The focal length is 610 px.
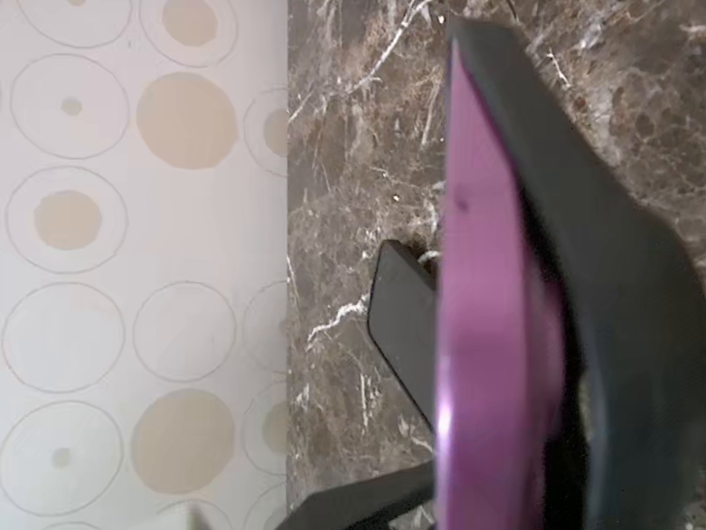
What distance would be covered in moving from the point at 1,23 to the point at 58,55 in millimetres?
53

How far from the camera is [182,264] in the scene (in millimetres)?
735

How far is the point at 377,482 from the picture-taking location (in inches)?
8.63

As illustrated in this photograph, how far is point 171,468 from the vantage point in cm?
72.1

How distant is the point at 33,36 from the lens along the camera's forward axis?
0.70 m

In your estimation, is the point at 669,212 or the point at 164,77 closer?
the point at 669,212

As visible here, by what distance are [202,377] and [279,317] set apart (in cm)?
10.4

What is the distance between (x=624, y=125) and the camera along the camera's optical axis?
234 millimetres

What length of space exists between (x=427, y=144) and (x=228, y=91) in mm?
428

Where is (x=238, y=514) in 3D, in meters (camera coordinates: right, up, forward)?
(-0.120, -0.263, 0.741)

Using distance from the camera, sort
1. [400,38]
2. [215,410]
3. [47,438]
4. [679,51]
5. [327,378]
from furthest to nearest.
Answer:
[215,410], [47,438], [327,378], [400,38], [679,51]

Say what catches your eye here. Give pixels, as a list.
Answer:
- phone case (631,316)
- purple phone (489,286)

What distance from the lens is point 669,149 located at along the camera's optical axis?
0.696ft

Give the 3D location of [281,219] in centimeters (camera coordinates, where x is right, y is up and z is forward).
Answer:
(-7.8, 5.3, 77.6)

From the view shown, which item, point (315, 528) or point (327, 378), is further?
point (327, 378)

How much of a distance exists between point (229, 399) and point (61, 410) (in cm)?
15.9

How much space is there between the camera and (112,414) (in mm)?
705

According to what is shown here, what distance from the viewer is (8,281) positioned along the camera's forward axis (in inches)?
26.84
